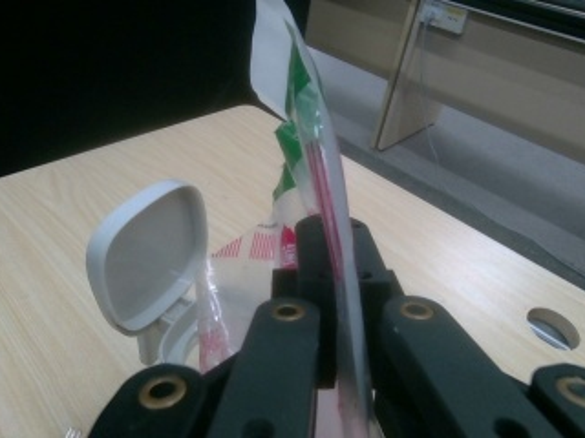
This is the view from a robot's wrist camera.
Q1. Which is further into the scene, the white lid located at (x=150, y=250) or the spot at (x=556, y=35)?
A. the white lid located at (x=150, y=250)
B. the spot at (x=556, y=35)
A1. B

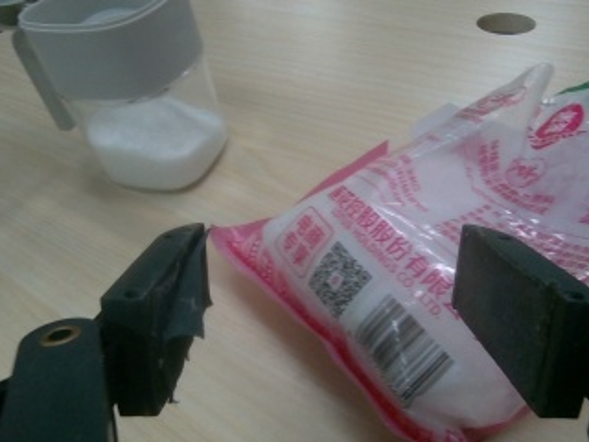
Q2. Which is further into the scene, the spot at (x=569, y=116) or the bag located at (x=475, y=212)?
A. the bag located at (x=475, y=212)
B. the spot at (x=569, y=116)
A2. B

